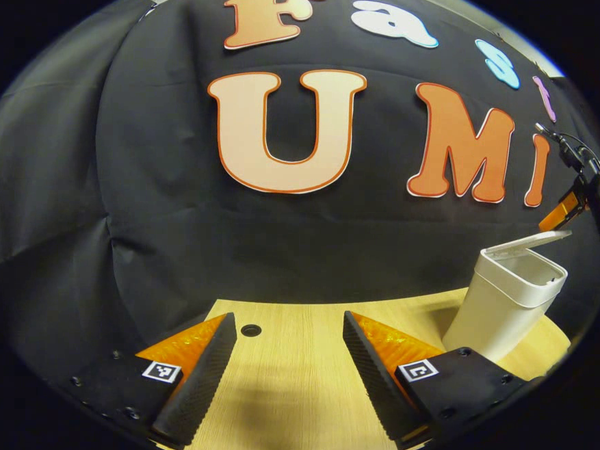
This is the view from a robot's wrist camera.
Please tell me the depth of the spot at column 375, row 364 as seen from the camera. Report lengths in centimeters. approx. 8.0 cm
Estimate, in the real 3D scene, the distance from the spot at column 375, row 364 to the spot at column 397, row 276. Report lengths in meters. approx. 0.533 m
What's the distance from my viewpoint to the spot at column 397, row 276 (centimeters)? approx. 55.1 cm
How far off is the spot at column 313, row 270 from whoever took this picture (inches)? approx. 21.1 in
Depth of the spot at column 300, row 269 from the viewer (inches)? approx. 21.0 in
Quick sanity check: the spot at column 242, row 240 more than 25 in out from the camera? no
